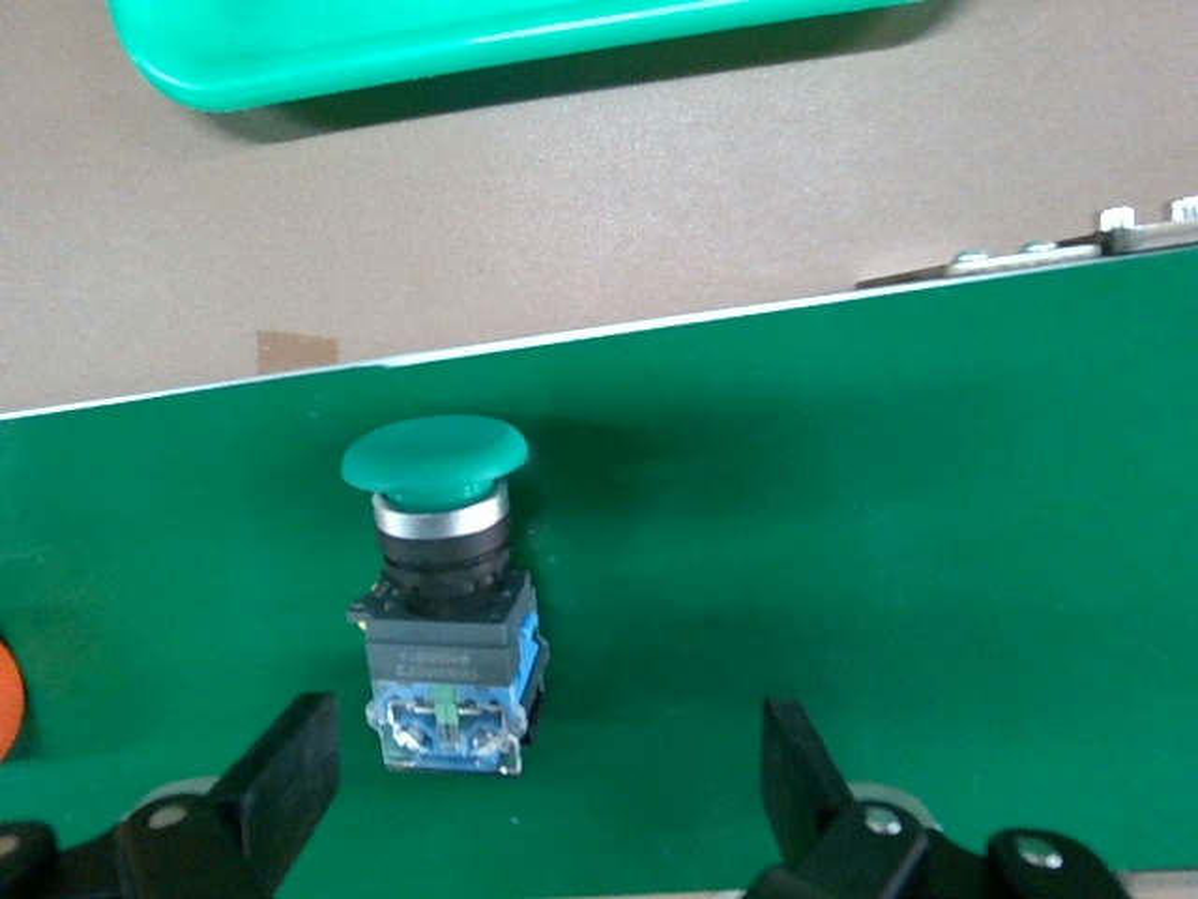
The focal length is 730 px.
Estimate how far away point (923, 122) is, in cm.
21.4
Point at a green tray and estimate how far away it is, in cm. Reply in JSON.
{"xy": [214, 55], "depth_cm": 21.8}
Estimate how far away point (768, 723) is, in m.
0.140
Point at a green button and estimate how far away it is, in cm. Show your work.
Location: (435, 463)
Edge pixels: (343, 464), (521, 464)
Apparent span = 521 - 343 = 178 px
Physical span ≈ 4.0 cm
Distance from the camera = focal length * physical span / apparent span = 730 * 4.0 / 178 = 16.4 cm
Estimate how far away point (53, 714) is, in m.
0.200
